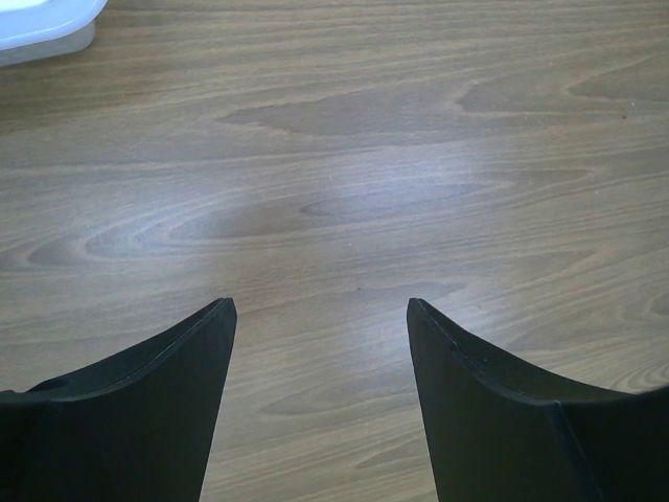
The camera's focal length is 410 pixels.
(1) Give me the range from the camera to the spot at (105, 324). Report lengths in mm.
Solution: 288 mm.
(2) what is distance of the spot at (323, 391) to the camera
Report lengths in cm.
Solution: 32.7 cm.
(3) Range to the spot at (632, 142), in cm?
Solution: 37.3 cm.
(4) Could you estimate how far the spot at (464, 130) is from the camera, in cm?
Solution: 33.6 cm.
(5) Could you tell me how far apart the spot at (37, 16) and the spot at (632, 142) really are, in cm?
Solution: 44.9 cm.
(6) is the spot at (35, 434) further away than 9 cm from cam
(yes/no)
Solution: No.
